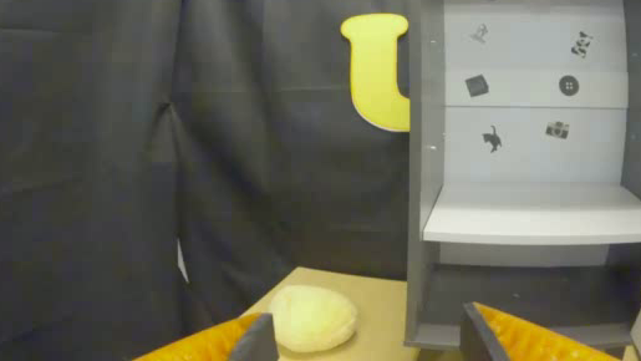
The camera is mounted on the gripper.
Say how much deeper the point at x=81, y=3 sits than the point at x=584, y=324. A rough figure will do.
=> 11 in
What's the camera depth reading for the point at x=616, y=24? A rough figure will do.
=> 21 in
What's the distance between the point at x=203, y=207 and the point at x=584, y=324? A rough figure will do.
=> 41 in
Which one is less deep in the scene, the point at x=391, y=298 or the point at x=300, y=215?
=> the point at x=391, y=298
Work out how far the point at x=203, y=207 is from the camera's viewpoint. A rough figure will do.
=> 46 in
